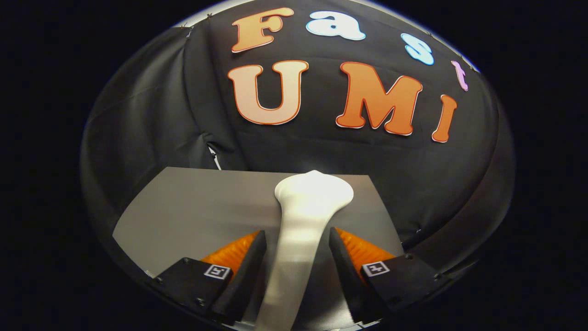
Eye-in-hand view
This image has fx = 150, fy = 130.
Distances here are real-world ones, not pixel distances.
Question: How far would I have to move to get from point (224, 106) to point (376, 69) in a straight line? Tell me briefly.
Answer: Roughly 773 mm.

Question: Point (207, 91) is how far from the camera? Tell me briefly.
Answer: 548 mm from the camera.

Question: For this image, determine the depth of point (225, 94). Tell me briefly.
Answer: 592 mm from the camera.

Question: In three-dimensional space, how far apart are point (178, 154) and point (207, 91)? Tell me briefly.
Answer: Best guess: 400 mm.

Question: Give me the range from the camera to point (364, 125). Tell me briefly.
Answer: Somewhere near 601 mm.

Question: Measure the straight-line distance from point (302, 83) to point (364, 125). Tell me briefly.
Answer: 349 mm or so.

